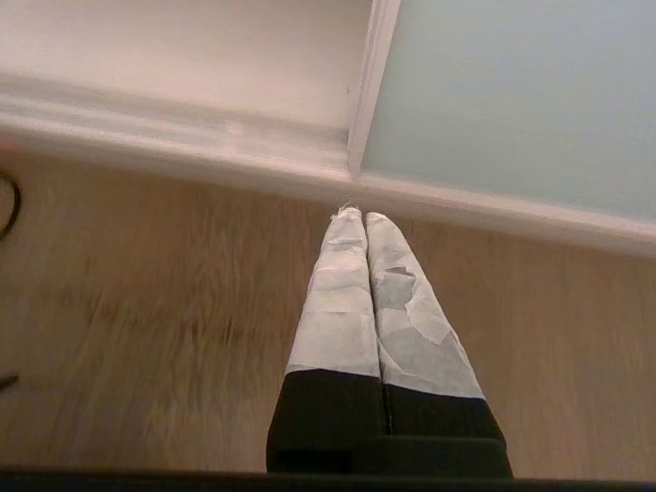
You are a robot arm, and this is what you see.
**Determine whether the sliding wardrobe door near (551, 96) or the spot at pixel (631, 307) is closer to the camera.**
the sliding wardrobe door near (551, 96)

**What distance separates the spot at pixel (61, 322) from the camera?**
0.707 meters

**Roughly how far is the sliding wardrobe door near (551, 96) from the spot at pixel (609, 393) in the actual scene?**
0.517 meters

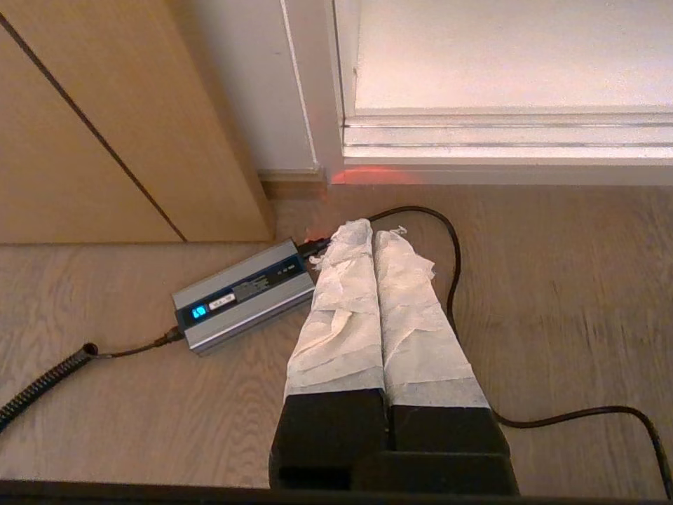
**Determine whether the spot at pixel (245, 95) or the spot at pixel (620, 213) is closer to the camera.**
the spot at pixel (245, 95)

**What distance separates the power brick near (240, 295) from the camera?**
0.746 meters

**Roughly how far is the power brick near (240, 295) from the spot at pixel (130, 109) in the actual scene?**
0.336 meters

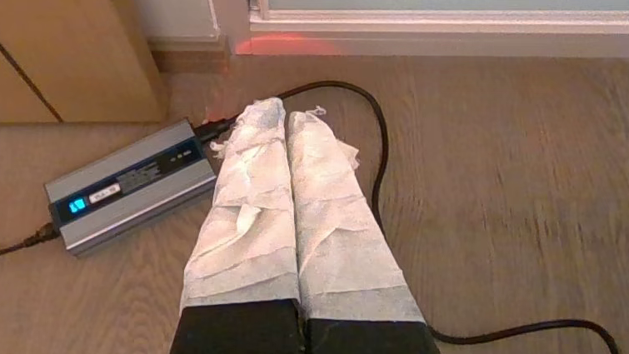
**Determine whether the spot at pixel (72, 271) or the spot at pixel (450, 80) is closer to the camera.**
the spot at pixel (72, 271)

**What distance separates the spot at pixel (453, 326) from the camera?**
0.734 meters

**Roughly how far is the spot at pixel (453, 326) from the spot at pixel (625, 308) in the actual scene?**
0.215 meters

